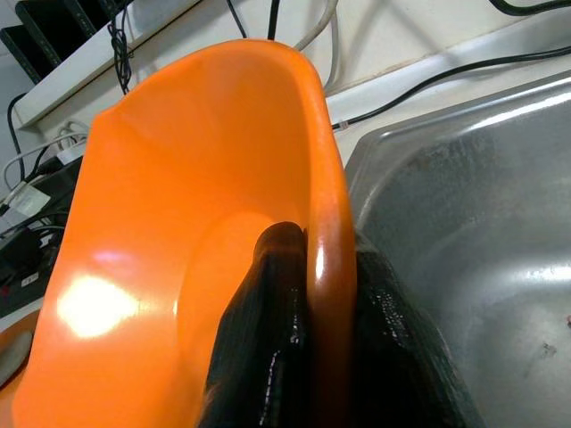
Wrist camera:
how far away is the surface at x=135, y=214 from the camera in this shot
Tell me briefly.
In this image, the depth of the surface at x=135, y=214 is roughly 19.4 cm.
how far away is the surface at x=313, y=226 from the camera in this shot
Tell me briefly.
In this image, the depth of the surface at x=313, y=226 is roughly 6.6 cm.
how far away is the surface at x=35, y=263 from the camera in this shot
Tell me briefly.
In this image, the depth of the surface at x=35, y=263 is roughly 45.1 cm.
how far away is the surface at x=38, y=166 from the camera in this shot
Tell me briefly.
In this image, the depth of the surface at x=38, y=166 is roughly 64.2 cm.
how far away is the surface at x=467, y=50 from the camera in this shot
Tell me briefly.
In this image, the depth of the surface at x=467, y=50 is roughly 36.0 cm.
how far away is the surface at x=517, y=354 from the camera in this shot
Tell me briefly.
In this image, the depth of the surface at x=517, y=354 is roughly 29.9 cm.
